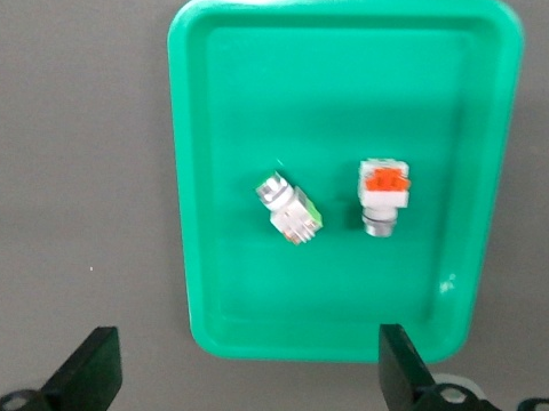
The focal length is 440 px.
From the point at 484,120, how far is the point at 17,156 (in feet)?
1.317

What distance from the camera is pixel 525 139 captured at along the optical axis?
0.374 metres

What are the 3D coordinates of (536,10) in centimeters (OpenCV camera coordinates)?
(20.4, -15.1, 33.3)

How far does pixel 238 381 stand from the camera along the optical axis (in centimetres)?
49.2

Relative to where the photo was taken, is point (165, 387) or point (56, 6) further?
point (165, 387)

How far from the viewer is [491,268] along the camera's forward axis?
42.5 centimetres

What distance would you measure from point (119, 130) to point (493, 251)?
0.361 m

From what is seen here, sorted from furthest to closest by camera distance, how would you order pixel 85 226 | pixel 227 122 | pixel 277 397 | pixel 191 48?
pixel 277 397, pixel 85 226, pixel 227 122, pixel 191 48

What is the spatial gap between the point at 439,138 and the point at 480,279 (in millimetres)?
152

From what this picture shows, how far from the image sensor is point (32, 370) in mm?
497

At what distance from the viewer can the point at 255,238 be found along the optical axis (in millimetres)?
420

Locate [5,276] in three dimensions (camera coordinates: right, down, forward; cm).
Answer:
(-27.1, 7.2, 44.9)

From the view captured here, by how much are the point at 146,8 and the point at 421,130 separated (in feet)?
0.806

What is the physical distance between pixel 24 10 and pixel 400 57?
304 millimetres

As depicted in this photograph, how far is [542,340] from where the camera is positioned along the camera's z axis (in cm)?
45.5

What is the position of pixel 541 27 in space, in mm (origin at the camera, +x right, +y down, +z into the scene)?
(210, -140, 338)

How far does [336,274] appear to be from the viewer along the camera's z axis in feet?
1.418

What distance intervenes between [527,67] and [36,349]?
0.552 m

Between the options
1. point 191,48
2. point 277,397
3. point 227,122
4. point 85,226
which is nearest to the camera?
point 191,48

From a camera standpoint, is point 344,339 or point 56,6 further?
point 344,339

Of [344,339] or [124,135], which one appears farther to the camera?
[344,339]

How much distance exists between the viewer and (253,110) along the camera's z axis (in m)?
0.373

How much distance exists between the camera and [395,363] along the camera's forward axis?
0.423ft
